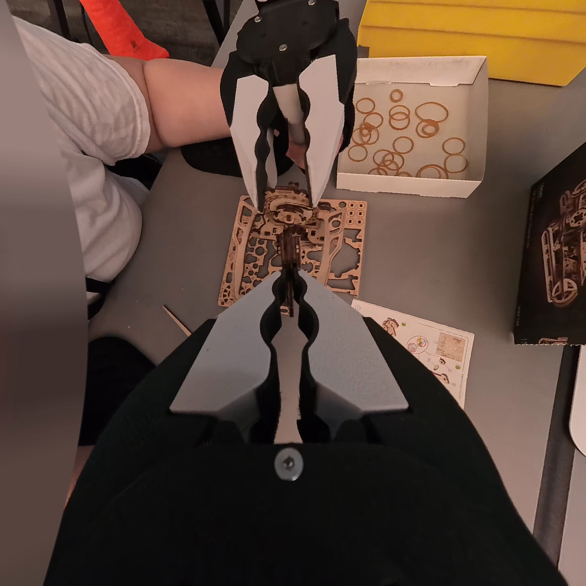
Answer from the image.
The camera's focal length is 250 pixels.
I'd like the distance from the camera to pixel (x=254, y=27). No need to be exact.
7 inches
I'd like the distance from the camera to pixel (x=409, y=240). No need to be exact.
12 inches
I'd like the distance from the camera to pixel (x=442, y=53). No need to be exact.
13 inches
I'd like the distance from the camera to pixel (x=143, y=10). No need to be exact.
62 inches
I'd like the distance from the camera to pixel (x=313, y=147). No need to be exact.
6 inches
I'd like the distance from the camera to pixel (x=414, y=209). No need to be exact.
13 inches
